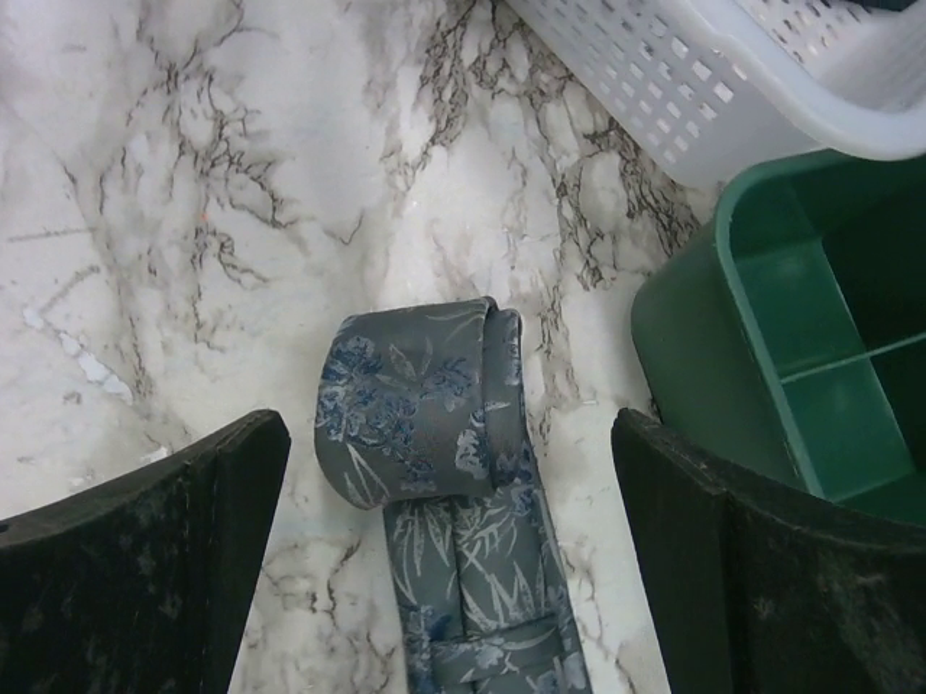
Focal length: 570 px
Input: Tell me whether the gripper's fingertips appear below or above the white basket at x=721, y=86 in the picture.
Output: The gripper's fingertips appear below the white basket at x=721, y=86 in the picture.
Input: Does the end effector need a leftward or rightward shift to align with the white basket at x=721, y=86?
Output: It's right for the white basket at x=721, y=86.
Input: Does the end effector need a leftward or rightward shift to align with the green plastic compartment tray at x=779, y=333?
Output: It's right for the green plastic compartment tray at x=779, y=333.
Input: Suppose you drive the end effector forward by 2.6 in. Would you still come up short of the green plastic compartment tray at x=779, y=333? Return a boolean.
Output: True
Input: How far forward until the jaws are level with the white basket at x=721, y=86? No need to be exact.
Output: About 10 cm.
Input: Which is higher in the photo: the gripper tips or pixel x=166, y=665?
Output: The gripper tips are higher in the photo.
